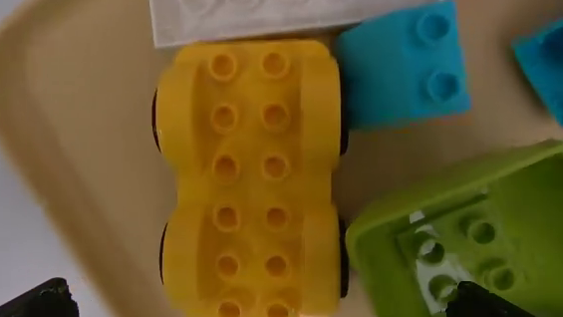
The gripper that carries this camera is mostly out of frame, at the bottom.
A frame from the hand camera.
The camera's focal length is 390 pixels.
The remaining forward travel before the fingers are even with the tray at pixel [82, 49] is 3.4 in.
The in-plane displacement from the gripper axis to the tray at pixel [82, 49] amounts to 2.8 in left and 1.8 in up.
